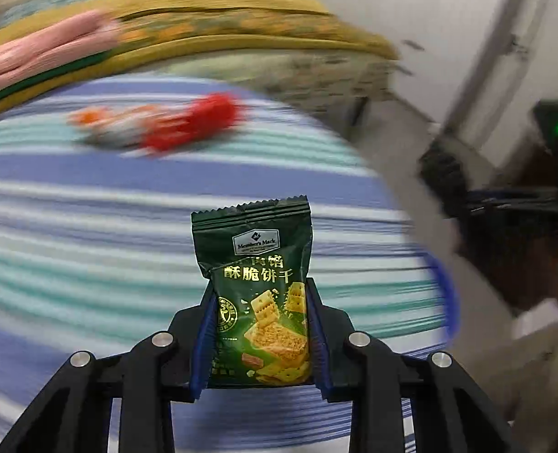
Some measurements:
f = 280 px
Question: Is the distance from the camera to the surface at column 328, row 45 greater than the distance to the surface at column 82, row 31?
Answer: yes

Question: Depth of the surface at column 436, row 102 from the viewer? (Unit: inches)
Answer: 61.7 inches

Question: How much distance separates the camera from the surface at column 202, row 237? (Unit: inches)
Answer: 4.8 inches

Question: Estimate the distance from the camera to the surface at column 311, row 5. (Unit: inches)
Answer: 44.0 inches

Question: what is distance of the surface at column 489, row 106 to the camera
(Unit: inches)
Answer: 59.5 inches

